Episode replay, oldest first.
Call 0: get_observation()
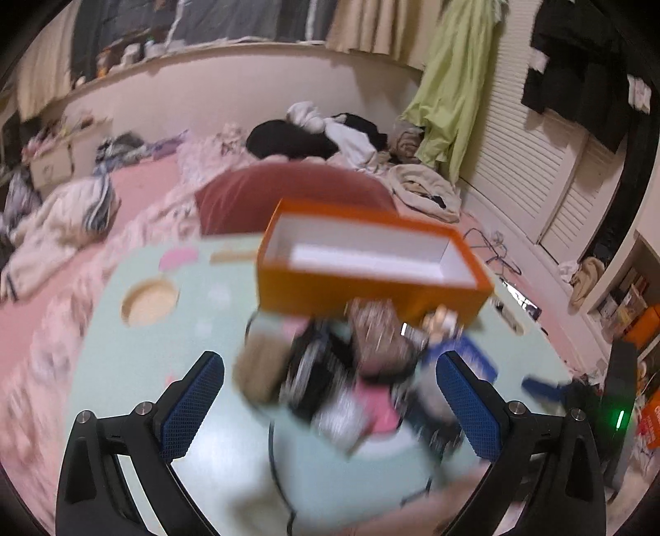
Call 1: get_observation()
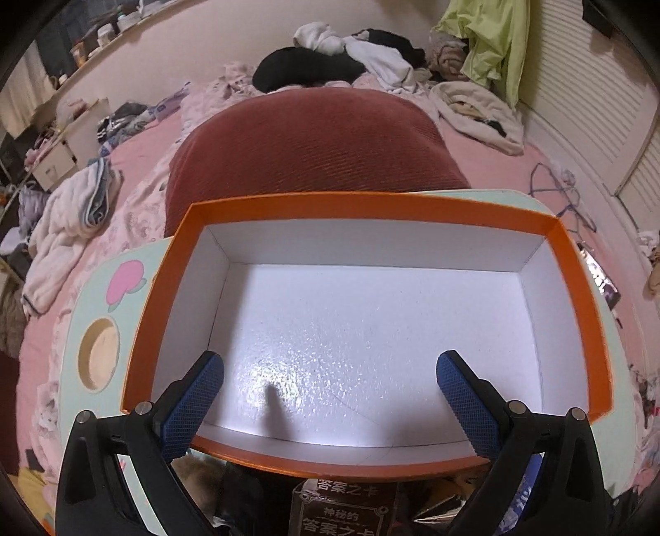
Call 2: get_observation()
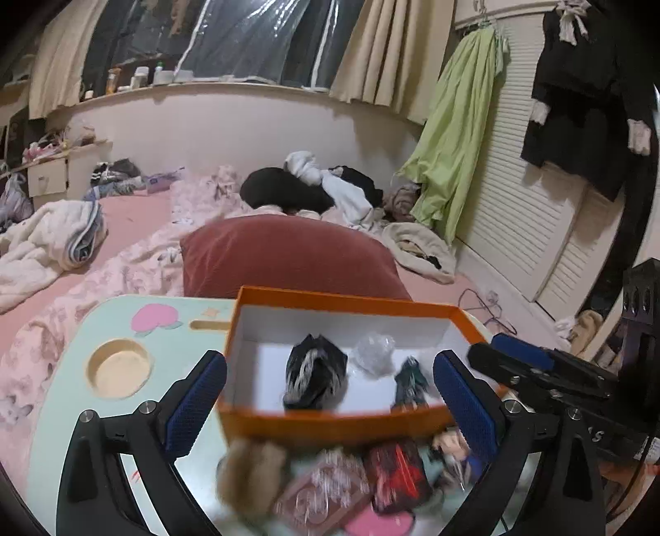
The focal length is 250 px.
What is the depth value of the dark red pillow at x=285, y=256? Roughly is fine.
338 mm.

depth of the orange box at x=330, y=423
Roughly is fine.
129 mm.

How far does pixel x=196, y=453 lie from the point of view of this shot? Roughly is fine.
134 mm.

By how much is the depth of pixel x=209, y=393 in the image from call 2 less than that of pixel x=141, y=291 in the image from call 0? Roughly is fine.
163 mm.

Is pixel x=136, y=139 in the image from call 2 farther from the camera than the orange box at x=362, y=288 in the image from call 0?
Yes.

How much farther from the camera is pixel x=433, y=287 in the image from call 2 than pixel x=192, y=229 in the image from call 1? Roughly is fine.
664 mm.

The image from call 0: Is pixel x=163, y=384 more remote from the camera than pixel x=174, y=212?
No.

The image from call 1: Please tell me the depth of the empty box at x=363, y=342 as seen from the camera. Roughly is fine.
149 mm.

